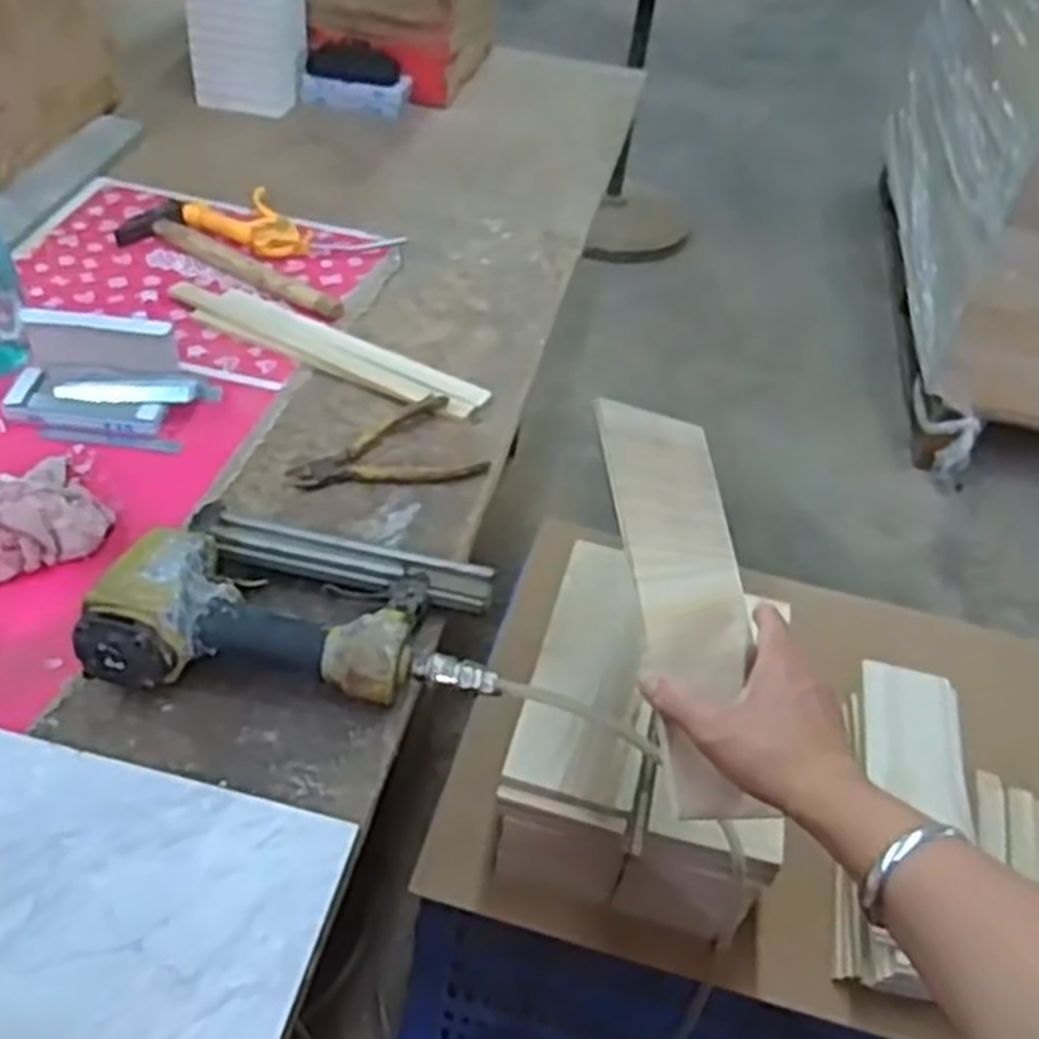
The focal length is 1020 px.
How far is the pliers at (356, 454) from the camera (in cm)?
80.8
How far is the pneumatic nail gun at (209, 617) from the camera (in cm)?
66.2
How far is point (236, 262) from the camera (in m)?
0.963
